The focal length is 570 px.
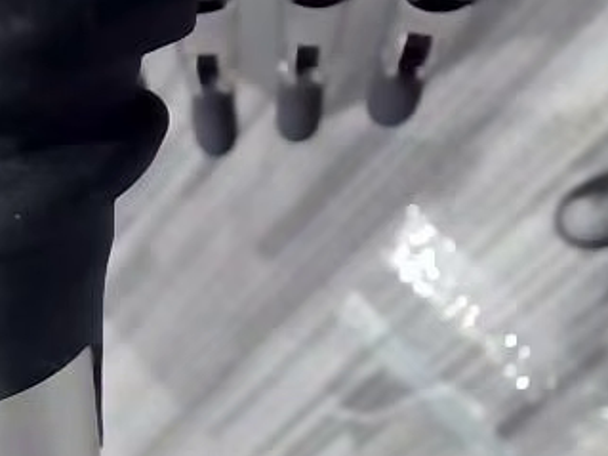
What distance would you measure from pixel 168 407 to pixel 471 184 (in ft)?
1.38

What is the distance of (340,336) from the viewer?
0.61 m

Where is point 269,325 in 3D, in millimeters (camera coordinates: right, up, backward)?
(-39, -105, -625)

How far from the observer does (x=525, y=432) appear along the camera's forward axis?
22.72 inches

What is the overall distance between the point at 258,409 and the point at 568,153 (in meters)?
0.41

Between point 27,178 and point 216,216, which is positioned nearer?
point 27,178

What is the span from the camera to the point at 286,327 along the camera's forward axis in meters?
0.62

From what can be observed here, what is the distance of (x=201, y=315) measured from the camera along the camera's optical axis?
64.6 centimetres

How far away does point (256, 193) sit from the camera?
61.3 cm

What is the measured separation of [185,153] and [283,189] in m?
0.12

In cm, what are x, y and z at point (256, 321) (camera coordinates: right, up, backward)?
(-5.4, -10.1, -62.9)

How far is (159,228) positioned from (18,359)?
0.61 meters

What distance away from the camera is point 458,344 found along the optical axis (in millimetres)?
583

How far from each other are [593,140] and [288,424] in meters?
0.41

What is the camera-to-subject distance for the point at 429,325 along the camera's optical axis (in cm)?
58.6

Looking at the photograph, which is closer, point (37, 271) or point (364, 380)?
point (37, 271)

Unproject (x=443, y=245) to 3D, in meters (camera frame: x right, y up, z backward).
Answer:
(0.135, -0.016, -0.578)

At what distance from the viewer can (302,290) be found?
0.61 m

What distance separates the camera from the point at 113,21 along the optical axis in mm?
46
